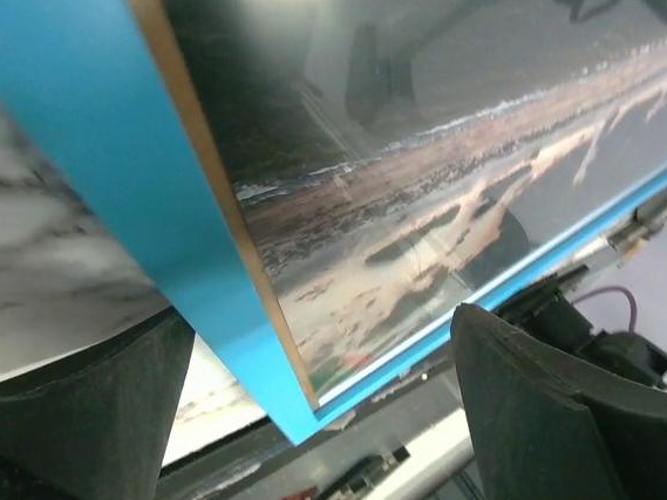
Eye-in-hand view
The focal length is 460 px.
How far do you reckon point x=355, y=233 is from point x=36, y=283, in millimeters?
=> 96
Quick one: depth of point x=362, y=288, in millimeters?
=> 199
Depth to point x=36, y=283, please. Measure in millimeters.
=> 110
Estimate the camera's range to point x=400, y=110. Measure in millimeters.
=> 132
Give me the range from the camera to point x=102, y=163. Measure in millimeters.
=> 86
